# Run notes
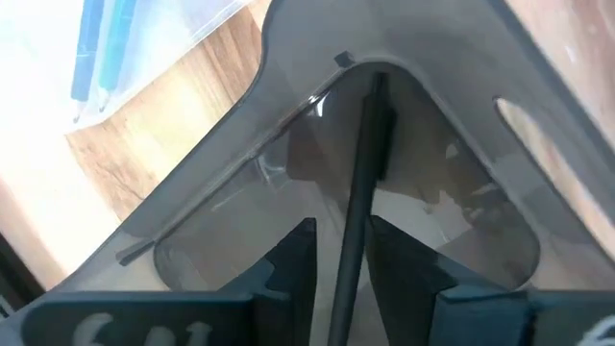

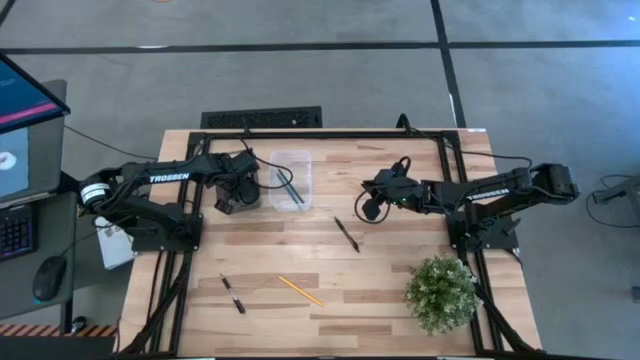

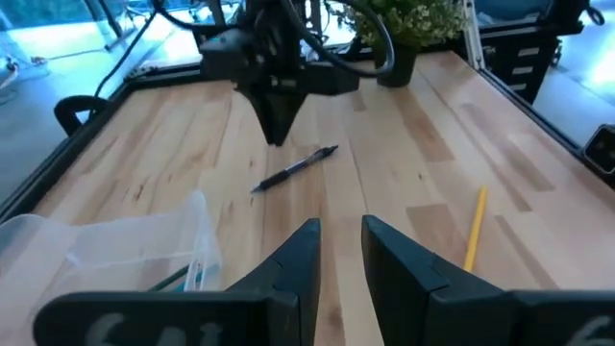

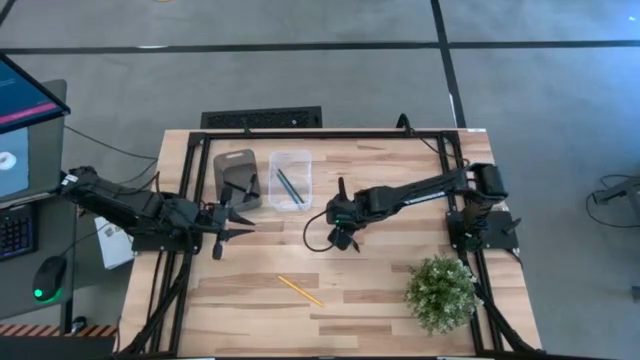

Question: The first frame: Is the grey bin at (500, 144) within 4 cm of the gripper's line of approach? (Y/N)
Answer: N

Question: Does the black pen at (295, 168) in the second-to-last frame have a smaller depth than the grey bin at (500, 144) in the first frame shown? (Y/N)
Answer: N

